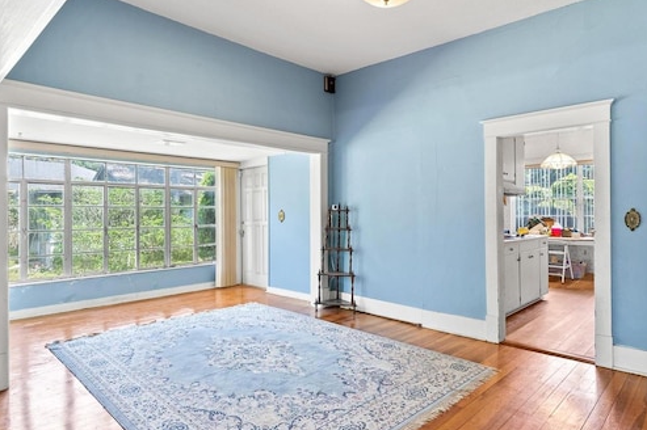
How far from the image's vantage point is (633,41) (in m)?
3.30

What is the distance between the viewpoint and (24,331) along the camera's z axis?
4.49m

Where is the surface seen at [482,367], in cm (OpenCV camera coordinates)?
(133, 128, 339)

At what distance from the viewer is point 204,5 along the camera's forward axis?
3626mm

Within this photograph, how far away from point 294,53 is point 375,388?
3752 mm

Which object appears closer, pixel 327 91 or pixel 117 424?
pixel 117 424

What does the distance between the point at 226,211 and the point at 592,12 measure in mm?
5897

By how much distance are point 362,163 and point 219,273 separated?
138 inches

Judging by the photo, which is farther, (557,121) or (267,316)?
(267,316)

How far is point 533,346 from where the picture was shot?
3.90 meters

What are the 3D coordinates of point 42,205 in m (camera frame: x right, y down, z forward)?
(-4.06, -0.14, 5.72)

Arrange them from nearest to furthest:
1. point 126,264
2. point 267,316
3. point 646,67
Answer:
point 646,67, point 267,316, point 126,264

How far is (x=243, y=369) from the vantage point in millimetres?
3316

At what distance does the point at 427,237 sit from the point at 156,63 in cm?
338

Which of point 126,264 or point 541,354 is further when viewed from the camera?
point 126,264

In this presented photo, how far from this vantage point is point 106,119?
11.5 ft

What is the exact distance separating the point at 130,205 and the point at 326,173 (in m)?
3.42

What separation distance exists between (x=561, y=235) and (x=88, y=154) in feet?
27.1

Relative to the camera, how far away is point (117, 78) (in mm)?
3584

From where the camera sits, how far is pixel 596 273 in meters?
3.48

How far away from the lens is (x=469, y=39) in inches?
167

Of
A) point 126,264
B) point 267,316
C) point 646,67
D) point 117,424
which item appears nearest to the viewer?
point 117,424

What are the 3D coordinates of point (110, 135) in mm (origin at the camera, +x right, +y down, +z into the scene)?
(-2737, -1023, 5101)
